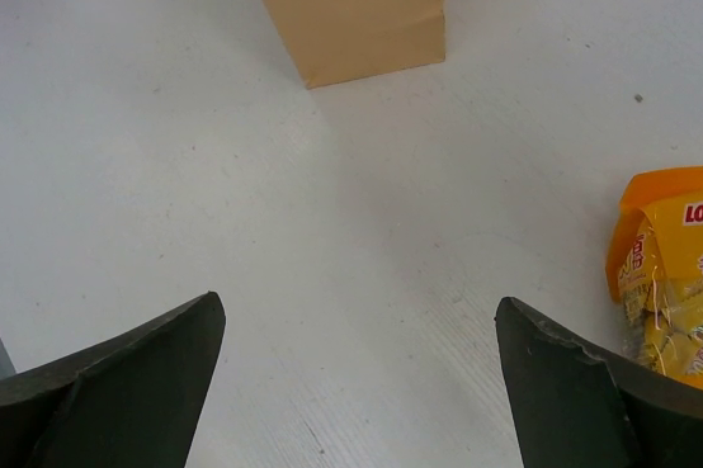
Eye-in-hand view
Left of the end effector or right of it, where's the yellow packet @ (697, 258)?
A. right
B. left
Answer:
A
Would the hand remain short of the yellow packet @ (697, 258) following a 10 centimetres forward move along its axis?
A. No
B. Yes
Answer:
A
